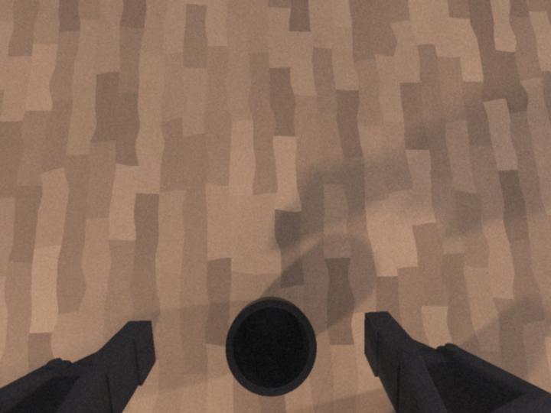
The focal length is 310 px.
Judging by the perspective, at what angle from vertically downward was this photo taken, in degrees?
10
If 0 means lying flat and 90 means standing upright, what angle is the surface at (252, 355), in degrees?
77
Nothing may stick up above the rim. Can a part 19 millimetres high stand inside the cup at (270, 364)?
yes
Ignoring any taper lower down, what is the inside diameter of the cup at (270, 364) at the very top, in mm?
40
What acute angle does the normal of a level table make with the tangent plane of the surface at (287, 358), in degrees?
11
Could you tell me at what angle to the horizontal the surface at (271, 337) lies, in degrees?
0
